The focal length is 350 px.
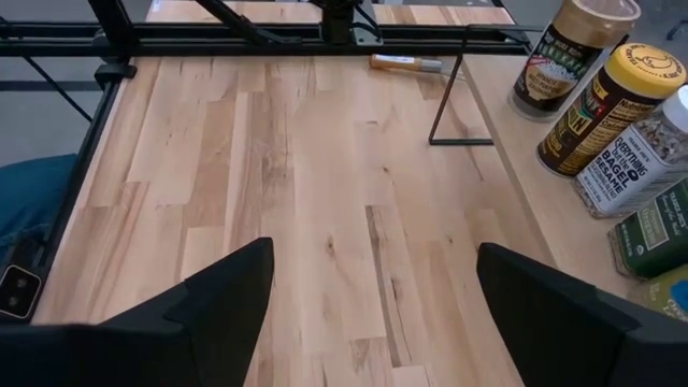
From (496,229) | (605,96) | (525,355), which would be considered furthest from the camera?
(496,229)

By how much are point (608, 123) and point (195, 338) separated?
321 millimetres

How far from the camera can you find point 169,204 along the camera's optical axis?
1.446 ft

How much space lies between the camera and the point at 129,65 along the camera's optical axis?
586 mm

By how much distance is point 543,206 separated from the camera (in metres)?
0.300

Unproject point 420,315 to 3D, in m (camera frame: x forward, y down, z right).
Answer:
(0.387, 0.132, 0.084)

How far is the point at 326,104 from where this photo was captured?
56.5 cm

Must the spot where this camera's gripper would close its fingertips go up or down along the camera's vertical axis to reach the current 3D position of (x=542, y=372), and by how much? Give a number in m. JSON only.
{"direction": "down", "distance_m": 0.021}

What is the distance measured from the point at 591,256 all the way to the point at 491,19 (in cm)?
65.6

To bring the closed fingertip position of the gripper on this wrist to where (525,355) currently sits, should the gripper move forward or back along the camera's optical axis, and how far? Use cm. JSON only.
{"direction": "back", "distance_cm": 2.5}

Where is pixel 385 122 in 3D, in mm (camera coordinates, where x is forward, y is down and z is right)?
(555, -119, 64)

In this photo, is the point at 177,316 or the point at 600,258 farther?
the point at 600,258

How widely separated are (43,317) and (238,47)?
0.481 meters

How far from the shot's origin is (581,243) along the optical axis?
0.283 m

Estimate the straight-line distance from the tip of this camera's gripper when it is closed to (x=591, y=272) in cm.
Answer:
24.4

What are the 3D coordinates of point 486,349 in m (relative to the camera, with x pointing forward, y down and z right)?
(0.371, 0.164, 0.151)

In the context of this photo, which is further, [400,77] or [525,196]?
[400,77]

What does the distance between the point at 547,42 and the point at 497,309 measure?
12.24 inches

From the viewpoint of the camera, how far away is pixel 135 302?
14.61 inches

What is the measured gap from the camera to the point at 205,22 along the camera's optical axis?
25.81 inches

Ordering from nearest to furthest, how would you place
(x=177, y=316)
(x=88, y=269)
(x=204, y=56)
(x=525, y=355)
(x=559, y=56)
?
(x=177, y=316), (x=525, y=355), (x=559, y=56), (x=88, y=269), (x=204, y=56)

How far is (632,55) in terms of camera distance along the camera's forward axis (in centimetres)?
24.7

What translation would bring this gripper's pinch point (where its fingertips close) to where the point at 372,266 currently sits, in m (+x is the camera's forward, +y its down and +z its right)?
(0.307, 0.064, 0.022)

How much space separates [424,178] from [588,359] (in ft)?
1.442

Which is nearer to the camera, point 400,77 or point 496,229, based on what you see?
point 496,229

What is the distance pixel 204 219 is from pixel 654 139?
44.0 centimetres

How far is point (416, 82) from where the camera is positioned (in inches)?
24.26
